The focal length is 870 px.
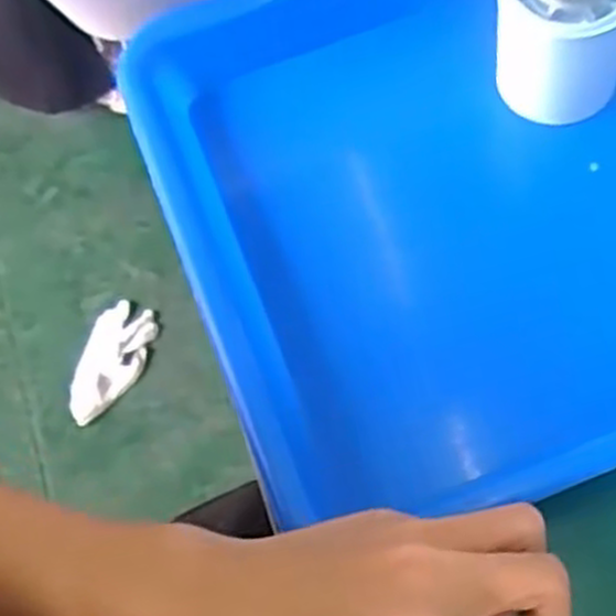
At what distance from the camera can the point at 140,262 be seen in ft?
4.144

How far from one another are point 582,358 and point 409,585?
309 millimetres

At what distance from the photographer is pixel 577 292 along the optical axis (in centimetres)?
49.4

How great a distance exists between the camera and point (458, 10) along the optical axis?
42.0 cm

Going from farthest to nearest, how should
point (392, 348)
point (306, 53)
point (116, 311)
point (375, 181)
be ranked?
1. point (116, 311)
2. point (392, 348)
3. point (375, 181)
4. point (306, 53)

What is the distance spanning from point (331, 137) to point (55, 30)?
72.4 centimetres

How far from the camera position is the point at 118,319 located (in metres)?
1.227

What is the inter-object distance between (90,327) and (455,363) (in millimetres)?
796

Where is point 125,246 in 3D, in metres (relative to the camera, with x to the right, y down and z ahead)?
(-0.245, -0.076, 1.278)

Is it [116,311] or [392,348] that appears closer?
[392,348]

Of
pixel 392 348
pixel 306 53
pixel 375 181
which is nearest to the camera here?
pixel 306 53

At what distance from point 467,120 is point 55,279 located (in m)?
0.911

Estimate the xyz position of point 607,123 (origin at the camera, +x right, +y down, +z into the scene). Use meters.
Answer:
(0.151, -0.090, 0.441)

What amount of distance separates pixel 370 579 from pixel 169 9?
27.6 cm

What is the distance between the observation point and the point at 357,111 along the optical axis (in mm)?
444

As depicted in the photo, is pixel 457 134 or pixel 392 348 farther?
pixel 392 348

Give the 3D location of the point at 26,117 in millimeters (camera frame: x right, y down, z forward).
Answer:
(-392, -259, 1382)

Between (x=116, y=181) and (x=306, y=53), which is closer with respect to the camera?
(x=306, y=53)

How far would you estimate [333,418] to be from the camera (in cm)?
53.0

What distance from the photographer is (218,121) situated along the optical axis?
0.426m

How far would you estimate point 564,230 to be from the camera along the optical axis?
0.481 meters

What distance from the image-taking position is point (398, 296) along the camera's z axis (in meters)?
0.507

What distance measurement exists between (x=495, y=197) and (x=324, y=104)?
0.106 meters
